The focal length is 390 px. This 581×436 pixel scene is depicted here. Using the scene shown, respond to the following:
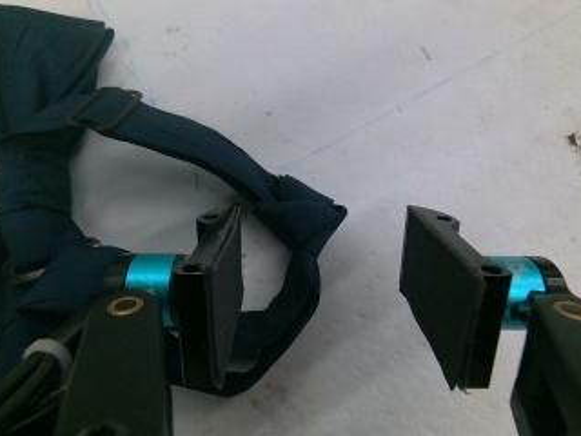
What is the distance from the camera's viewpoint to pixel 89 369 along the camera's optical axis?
5.0 centimetres

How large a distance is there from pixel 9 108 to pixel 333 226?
94 mm

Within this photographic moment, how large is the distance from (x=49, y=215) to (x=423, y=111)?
4.69 inches

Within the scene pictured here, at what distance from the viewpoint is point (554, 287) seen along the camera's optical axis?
0.07 meters

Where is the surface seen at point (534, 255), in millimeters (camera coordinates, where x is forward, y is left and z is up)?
(124, -76, -12)

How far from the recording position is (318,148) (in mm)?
126

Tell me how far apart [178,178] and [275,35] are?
59mm

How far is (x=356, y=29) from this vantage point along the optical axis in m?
0.14

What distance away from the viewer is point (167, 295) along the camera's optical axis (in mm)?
70

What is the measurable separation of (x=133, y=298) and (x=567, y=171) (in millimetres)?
138

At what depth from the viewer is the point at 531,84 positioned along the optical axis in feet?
0.45

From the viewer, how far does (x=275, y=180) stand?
0.353 ft

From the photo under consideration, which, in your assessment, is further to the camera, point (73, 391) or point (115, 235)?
point (115, 235)

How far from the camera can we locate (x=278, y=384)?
0.361ft

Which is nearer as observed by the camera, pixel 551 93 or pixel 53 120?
pixel 53 120

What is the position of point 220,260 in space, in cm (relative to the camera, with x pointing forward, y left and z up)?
(7.2, 1.3, -0.8)

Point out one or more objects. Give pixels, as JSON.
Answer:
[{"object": "bow tie", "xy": [19, 164]}]

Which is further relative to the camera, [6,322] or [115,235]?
[115,235]
